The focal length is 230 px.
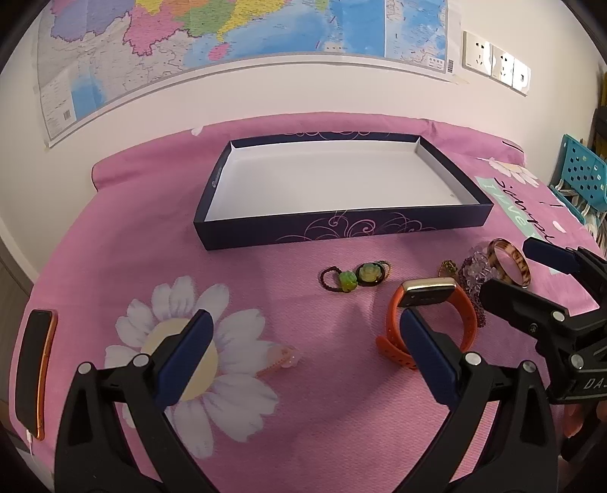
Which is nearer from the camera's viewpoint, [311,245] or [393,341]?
[393,341]

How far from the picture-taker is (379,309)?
15.2 centimetres

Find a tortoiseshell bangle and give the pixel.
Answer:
[510,262]

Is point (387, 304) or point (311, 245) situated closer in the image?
point (387, 304)

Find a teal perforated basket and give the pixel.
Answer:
(581, 178)

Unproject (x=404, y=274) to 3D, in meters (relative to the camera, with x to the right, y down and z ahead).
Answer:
(0.078, 0.023, 0.172)

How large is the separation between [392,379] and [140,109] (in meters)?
0.522

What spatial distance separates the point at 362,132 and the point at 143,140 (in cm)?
40.5

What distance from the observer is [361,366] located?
0.124 m

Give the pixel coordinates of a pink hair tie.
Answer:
(283, 360)

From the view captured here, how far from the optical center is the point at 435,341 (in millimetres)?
77

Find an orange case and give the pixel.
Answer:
(34, 372)

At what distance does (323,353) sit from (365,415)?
47mm

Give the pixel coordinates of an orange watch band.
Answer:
(431,322)

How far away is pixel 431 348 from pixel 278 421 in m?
0.090

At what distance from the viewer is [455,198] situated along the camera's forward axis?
0.246m

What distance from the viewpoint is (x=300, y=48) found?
27.6 cm

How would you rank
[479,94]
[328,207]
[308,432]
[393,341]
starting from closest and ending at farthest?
[308,432] → [393,341] → [328,207] → [479,94]

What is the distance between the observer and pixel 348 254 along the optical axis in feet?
0.618

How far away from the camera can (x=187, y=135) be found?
33.9 cm

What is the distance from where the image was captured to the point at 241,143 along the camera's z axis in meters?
0.303

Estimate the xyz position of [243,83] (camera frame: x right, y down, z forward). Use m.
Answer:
(-0.103, -0.268, 0.311)

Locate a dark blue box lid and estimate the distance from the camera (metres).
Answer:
(342, 230), 0.193 metres
